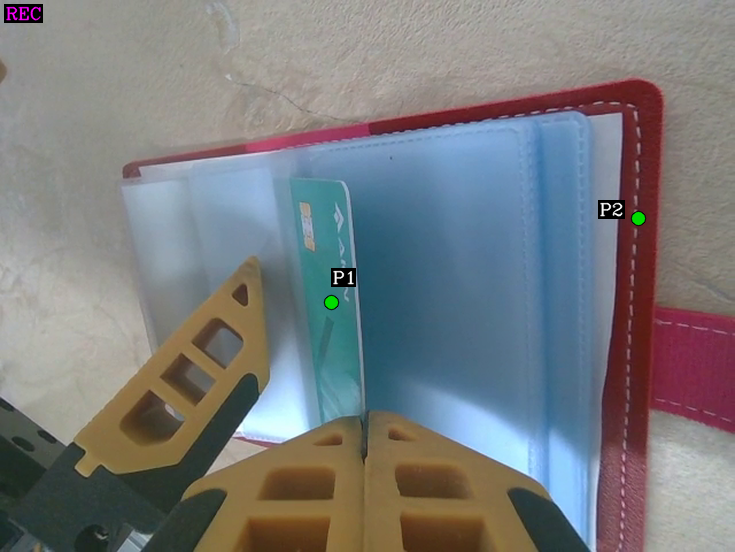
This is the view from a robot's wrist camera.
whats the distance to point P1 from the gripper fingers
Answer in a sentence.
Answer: The gap between the jaw tips and point P1 is about 2.9 centimeters.
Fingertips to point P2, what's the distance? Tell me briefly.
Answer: Distance from the fingertips to point P2: 6.7 centimeters.
